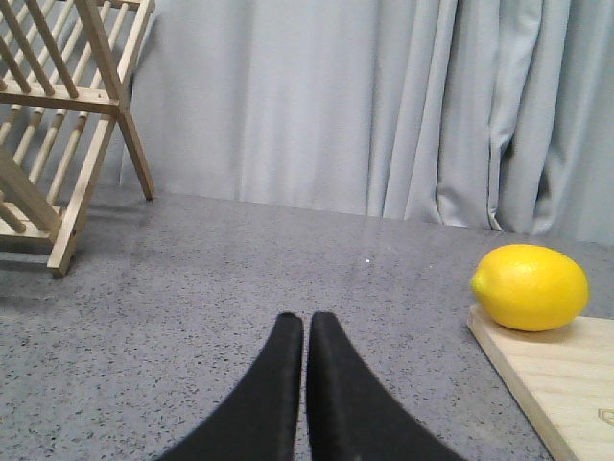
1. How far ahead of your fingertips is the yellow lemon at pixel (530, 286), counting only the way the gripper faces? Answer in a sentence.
The along-axis distance from the fingertips to the yellow lemon at pixel (530, 286) works out to 0.192 m.
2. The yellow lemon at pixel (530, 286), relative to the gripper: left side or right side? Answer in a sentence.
Measured against the claw, the yellow lemon at pixel (530, 286) lies right.
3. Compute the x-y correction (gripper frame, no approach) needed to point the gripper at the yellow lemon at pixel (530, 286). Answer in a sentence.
The sideways and vertical offset from the gripper's axis to the yellow lemon at pixel (530, 286) is 0.158 m to the right and 0.094 m down.
